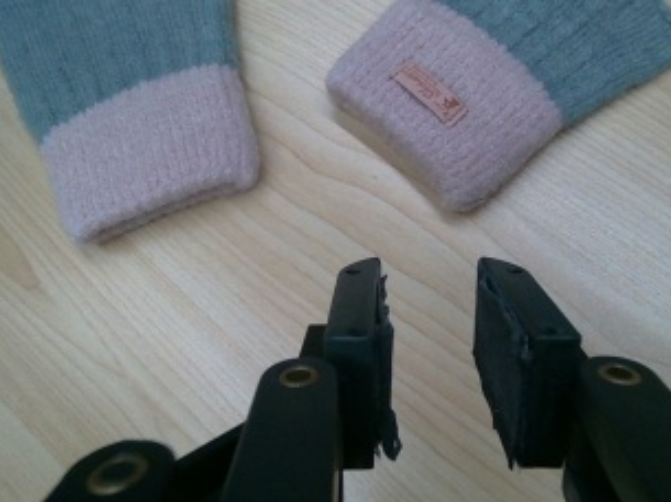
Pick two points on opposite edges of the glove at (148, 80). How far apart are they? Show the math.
Actual size: about 9.3 cm
Edges: (24, 125), (233, 50)
Apparent size = sqrt((233 - 24)^2 + (125 - 50)^2) = 222 px
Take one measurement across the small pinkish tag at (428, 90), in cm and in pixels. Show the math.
Actual size: about 2.9 cm
Edges: (404, 68), (460, 118)
Apparent size = sqrt((460 - 404)^2 + (118 - 68)^2) = 75 px
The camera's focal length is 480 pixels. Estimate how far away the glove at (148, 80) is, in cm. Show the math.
Distance = focal length * actual size / apparent size = 480 * 9.3 / 222 = 20.1 cm
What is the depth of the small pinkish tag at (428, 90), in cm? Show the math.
Distance = focal length * actual size / apparent size = 480 * 2.9 / 75 = 18.6 cm
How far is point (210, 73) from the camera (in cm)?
18.9
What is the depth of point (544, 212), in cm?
17.9
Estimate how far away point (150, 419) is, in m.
0.176
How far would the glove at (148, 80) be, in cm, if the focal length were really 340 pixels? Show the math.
Distance = focal length * actual size / apparent size = 340 * 9.3 / 222 = 14.2 cm
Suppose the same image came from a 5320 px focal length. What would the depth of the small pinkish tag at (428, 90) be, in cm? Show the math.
Distance = focal length * actual size / apparent size = 5320 * 2.9 / 75 = 205.7 cm
